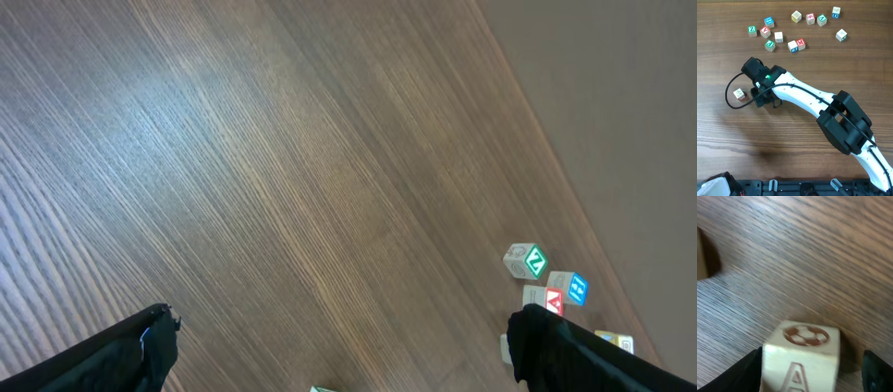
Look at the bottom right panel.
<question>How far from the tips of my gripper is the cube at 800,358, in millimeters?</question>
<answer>27 mm away.</answer>
